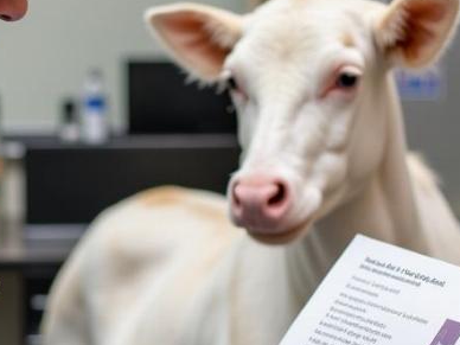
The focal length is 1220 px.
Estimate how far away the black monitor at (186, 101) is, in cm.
318.4
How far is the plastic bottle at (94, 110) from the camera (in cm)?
311.9
